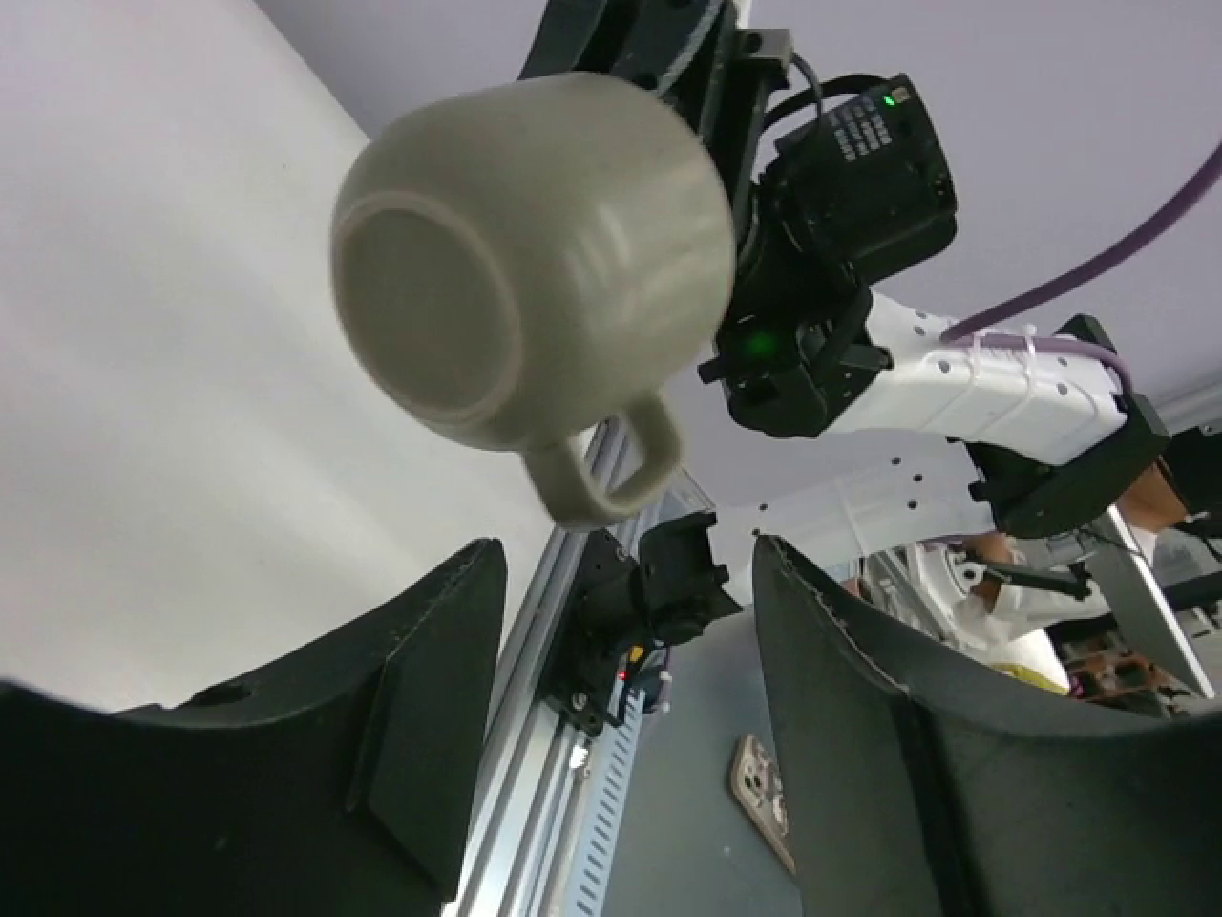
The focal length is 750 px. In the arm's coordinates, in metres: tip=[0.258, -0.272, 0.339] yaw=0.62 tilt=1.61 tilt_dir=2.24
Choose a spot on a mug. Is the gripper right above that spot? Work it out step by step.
Mug: pixel (531, 230)
Spot straight below the gripper: (52, 863)
Offset right in the image ≈ -0.057 m, ignoring height (the point only appears right of the landing spot because of the viewpoint)
Offset up in the image ≈ 0.013 m
Image right, in the arm's axes = (cos(yaw), sin(yaw)) = (cos(0.62), sin(0.62)) = (0.814, 0.581)
Image up, in the arm's axes = (-sin(yaw), cos(yaw)) = (-0.581, 0.814)
Move = offset right · image right + offset up · image up = -0.057 · (0.814, 0.581) + 0.013 · (-0.581, 0.814) = (-0.054, -0.023) m
Target = tip + move = (0.258, -0.272) + (-0.054, -0.023) = (0.204, -0.295) m
Distance to move = √((-0.054)² + (-0.023)²) = 0.059 m
Lined up (within 0.02 m)? 0.059 ≥ 0.02, so no
